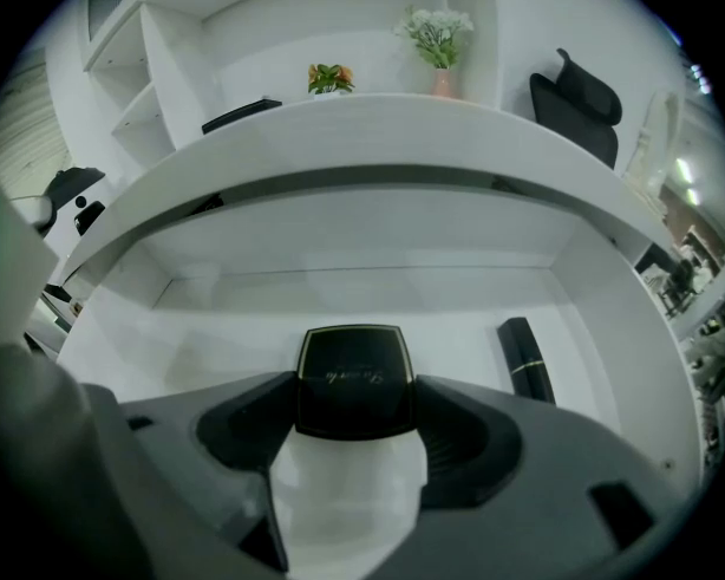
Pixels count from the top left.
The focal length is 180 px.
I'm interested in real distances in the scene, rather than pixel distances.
The distance from pixel (370,288) to pixel (345,229) is 5.6 cm.
As the crow flies, pixel (412,265) to pixel (431,277) is 2.2 cm.
The estimated distance from pixel (222,375) to pixel (203,306) is 9.2 cm.
Of pixel (222,375) and pixel (412,265), the one with the larger depth is pixel (412,265).
